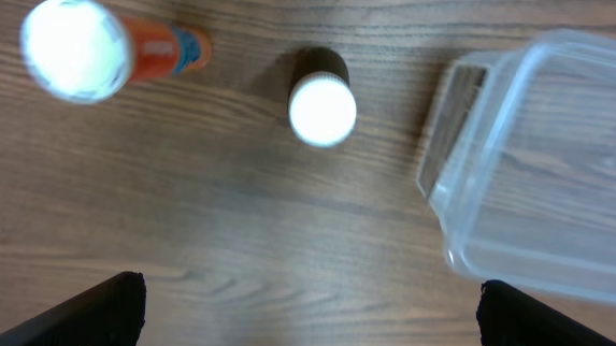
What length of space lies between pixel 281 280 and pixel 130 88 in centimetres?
19.8

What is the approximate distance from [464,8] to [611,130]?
0.508 feet

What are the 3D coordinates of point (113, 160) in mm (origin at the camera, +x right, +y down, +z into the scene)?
(-151, -10, 271)

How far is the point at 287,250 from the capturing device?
30.1 cm

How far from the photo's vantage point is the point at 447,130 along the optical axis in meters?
0.23

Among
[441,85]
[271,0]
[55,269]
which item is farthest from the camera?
[55,269]

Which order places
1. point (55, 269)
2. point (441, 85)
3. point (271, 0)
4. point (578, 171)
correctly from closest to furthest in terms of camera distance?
1. point (271, 0)
2. point (441, 85)
3. point (578, 171)
4. point (55, 269)

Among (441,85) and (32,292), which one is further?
(32,292)

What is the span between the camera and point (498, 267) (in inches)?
12.19

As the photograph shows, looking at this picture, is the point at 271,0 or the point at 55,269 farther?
the point at 55,269

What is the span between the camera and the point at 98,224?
0.950ft

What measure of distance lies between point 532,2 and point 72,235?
0.40m

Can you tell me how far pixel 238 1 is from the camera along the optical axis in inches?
9.25

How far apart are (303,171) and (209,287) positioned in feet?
0.45

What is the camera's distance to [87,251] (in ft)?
0.98

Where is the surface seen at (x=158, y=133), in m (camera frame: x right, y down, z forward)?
(-0.113, -0.030, 0.265)

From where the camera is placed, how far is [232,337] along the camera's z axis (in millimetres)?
332

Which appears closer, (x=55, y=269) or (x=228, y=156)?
(x=228, y=156)

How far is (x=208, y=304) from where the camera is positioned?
0.32m

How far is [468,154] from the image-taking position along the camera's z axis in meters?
0.18

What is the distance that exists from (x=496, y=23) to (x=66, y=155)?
0.33 m

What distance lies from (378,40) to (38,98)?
0.25 m

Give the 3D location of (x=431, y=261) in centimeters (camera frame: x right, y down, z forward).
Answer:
(10.9, 7.8, 30.7)
